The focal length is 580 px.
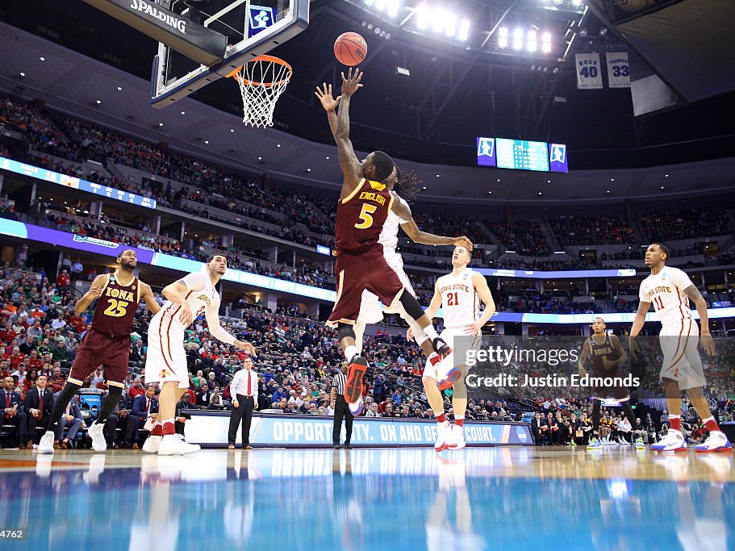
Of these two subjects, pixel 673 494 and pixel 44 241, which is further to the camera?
pixel 44 241

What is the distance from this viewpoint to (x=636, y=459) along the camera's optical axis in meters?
4.72

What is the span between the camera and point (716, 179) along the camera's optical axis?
3835cm

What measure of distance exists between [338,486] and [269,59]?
12.5 metres

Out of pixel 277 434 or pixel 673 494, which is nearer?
pixel 673 494

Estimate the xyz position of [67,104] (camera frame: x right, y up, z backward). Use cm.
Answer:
(-1482, 845, -2868)

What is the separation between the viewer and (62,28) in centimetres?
2443

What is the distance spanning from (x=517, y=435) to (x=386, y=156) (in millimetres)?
14839

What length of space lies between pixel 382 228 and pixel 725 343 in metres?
34.6

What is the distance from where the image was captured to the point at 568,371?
31.1 metres

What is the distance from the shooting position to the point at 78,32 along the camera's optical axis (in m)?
25.0

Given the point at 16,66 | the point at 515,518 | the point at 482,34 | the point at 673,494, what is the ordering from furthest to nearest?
1. the point at 482,34
2. the point at 16,66
3. the point at 673,494
4. the point at 515,518

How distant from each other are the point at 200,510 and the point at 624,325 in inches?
1595

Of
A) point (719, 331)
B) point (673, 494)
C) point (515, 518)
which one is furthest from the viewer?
point (719, 331)

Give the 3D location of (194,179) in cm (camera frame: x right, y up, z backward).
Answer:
(-962, 535, -3231)

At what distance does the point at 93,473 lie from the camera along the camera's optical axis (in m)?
3.16

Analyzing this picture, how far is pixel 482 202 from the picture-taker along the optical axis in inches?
1679

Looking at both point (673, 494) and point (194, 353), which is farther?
point (194, 353)

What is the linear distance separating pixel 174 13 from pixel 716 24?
295 inches

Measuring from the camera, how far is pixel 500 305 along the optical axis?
3876 centimetres

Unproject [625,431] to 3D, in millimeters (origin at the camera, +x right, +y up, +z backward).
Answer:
(7722, -4656, -17211)

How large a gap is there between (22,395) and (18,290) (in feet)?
30.0

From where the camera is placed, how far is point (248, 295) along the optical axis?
109 feet
